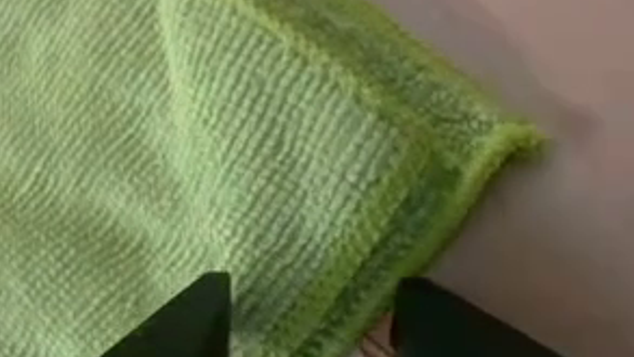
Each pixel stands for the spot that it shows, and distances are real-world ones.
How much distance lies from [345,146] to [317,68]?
0.013 metres

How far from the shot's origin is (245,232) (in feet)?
0.354

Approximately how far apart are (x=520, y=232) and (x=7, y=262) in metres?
0.090

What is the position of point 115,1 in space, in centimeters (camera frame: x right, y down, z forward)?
(-3.6, -3.2, 12.3)

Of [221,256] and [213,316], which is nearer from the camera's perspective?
[213,316]

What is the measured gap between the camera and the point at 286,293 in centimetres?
10.6

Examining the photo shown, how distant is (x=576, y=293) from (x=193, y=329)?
0.169ft

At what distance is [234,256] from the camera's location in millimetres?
109

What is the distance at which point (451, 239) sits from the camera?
0.104m

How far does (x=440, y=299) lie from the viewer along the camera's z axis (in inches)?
3.78

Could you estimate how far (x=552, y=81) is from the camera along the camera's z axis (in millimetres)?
100

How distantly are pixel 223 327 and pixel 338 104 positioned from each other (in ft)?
0.121

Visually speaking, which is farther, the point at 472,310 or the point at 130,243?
the point at 130,243

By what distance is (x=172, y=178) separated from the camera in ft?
0.384

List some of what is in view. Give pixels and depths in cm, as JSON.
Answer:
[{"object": "green towel", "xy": [1, 163], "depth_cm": 12.8}]

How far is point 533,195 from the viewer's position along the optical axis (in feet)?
0.326

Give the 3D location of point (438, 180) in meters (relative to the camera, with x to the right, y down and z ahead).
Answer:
(0.017, 0.000, 0.103)
